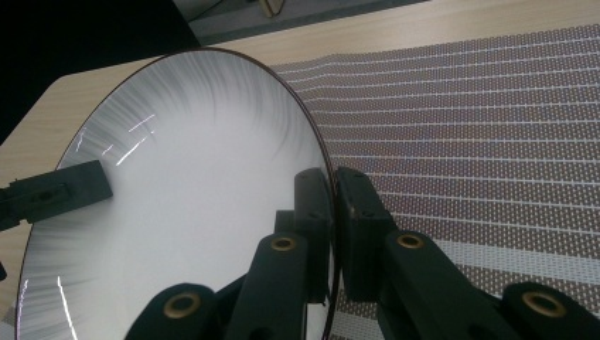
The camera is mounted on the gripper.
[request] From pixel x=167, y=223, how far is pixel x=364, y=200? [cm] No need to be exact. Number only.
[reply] 14
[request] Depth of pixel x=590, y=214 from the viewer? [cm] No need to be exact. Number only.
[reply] 14
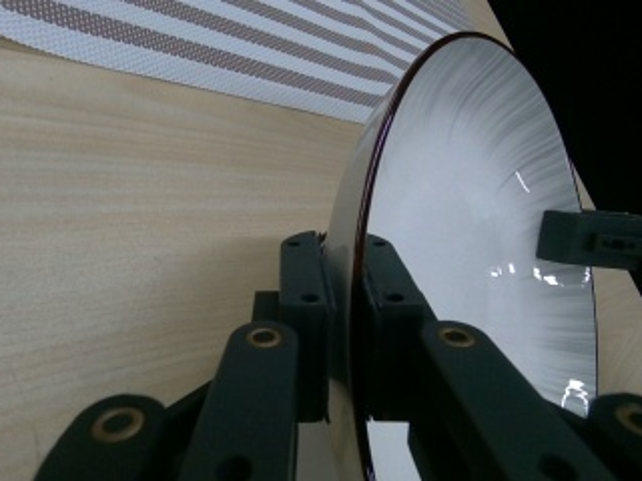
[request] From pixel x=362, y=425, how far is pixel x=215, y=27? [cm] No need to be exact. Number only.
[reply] 20
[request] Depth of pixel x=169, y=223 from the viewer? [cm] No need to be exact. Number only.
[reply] 15
